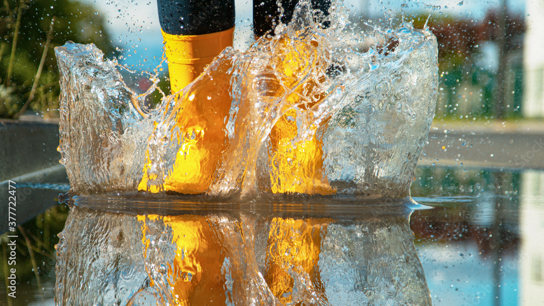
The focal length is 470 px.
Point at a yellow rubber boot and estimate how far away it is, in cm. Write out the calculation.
Location: (197, 111)
Endpoints: (187, 192), (205, 34)
Apparent span = √((205 − 187)² + (192 − 34)²) = 159 px
Physical span ≈ 28.0 cm
Depth = focal length × physical span / apparent span = 470 × 28.0 / 159 = 82.8 cm
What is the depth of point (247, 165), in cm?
85.4
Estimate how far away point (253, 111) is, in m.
0.846
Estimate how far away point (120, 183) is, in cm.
87.4
